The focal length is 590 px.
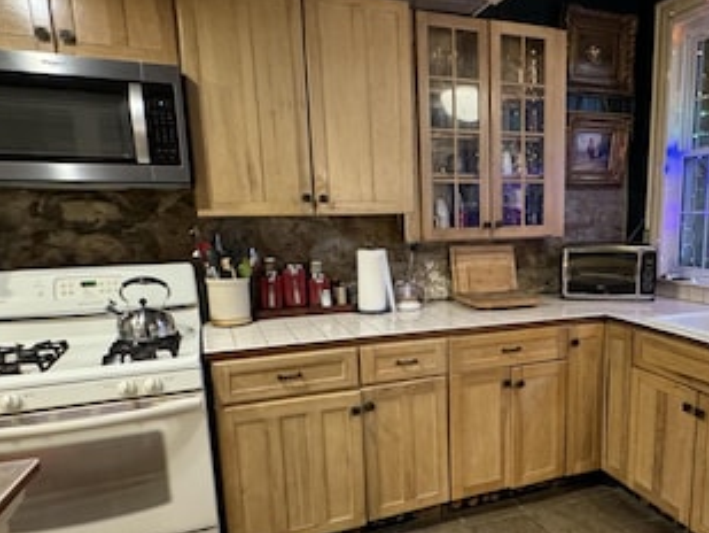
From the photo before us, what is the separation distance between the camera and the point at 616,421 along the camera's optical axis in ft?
8.53

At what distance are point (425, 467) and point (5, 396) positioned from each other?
1.52 meters

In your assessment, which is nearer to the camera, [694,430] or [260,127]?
[694,430]

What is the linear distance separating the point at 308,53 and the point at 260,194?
62 cm

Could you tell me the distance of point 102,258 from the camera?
9.39 ft

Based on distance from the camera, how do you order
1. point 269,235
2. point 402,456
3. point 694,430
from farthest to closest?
point 269,235
point 402,456
point 694,430

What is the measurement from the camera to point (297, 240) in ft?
9.98

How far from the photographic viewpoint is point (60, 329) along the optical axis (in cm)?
264

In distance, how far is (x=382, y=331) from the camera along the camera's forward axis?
2493mm

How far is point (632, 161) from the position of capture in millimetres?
3360

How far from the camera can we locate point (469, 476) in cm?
262

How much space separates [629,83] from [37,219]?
118 inches

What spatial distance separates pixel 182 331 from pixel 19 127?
886 mm

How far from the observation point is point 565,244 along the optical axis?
3305mm

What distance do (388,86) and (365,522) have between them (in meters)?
1.93

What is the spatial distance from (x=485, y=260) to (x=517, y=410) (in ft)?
2.90

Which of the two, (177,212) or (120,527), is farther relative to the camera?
(177,212)

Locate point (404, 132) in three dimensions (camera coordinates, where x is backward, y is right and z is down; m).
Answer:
(-2.81, 0.27, -0.61)

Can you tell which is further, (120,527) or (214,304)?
(214,304)

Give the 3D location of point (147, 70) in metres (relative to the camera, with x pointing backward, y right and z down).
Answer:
(-2.46, -0.70, -0.69)

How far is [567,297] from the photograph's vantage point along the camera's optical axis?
3100 mm

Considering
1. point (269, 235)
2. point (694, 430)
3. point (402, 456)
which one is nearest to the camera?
point (694, 430)

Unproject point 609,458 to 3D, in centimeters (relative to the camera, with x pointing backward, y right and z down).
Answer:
(-265, 126, 95)
